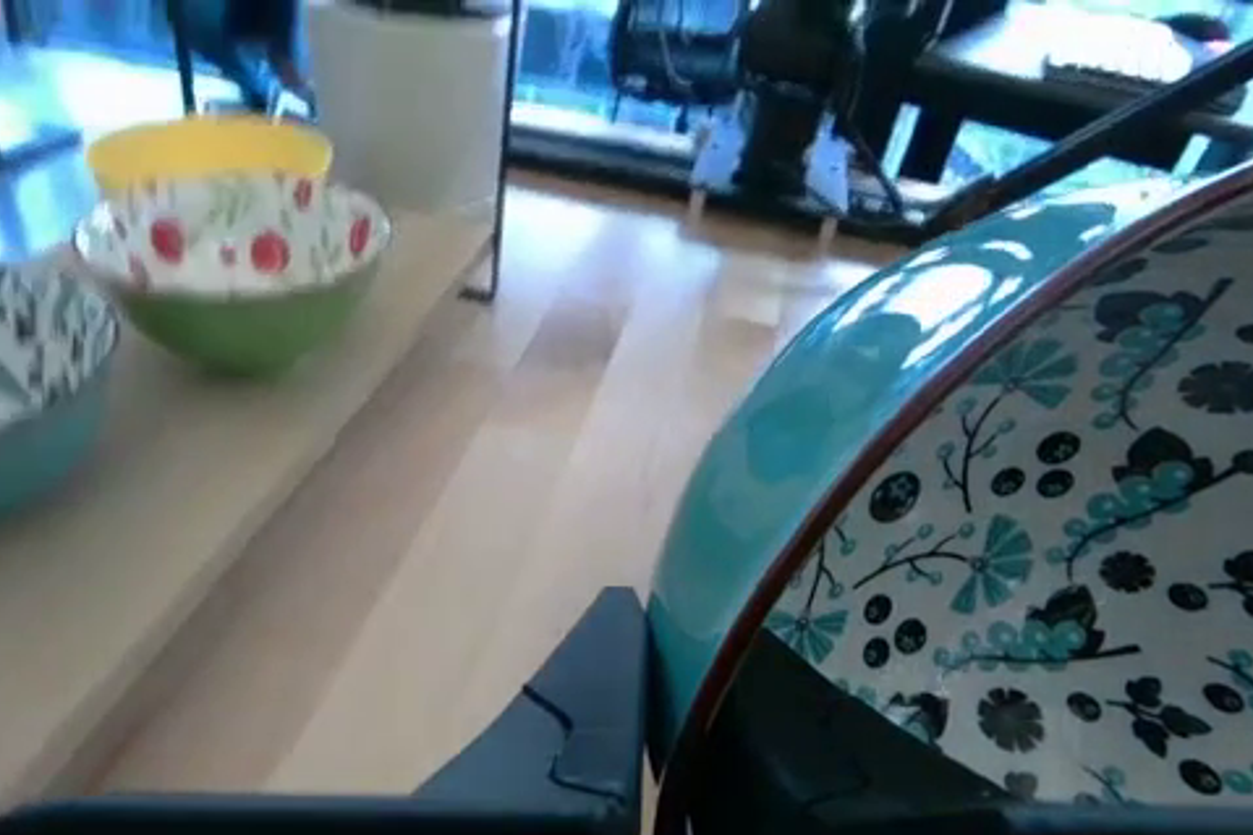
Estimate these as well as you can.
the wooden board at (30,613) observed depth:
266 mm
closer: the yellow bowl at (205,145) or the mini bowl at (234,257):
the mini bowl
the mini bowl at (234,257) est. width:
97 mm
